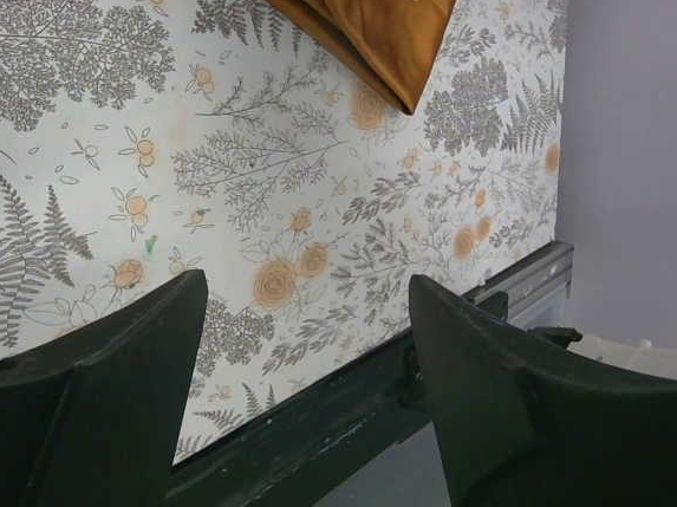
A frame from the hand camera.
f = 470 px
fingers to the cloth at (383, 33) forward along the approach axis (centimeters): 28
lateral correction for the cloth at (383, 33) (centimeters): right: 6
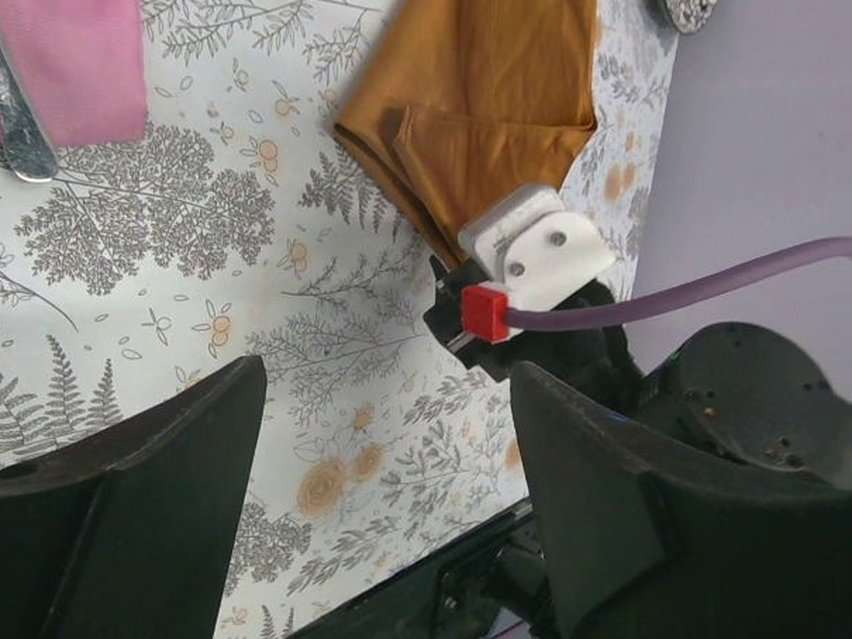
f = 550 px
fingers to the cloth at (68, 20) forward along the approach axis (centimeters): 14
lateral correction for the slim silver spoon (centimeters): left: 14
